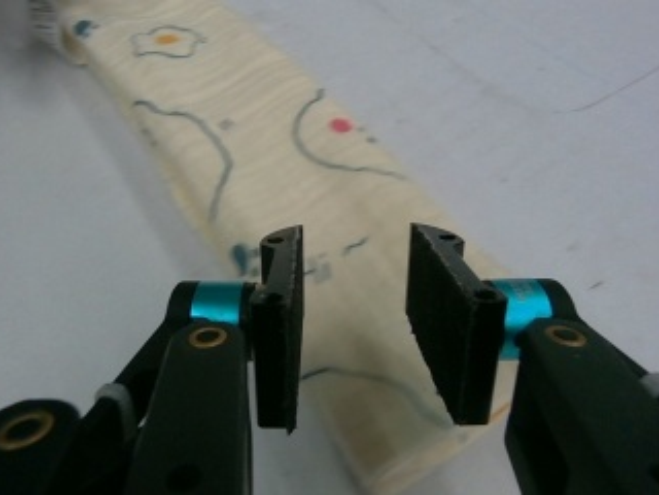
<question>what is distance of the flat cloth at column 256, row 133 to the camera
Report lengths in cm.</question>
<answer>17.2cm.</answer>
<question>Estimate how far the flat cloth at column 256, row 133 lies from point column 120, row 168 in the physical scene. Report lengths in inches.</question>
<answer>2.6in.</answer>
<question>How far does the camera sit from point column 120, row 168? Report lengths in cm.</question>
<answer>19.0cm.</answer>
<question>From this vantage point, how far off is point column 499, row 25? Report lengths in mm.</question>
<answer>218mm.</answer>
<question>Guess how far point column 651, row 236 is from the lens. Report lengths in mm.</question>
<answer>155mm.</answer>
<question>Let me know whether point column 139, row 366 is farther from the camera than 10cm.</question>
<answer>Nope.</answer>
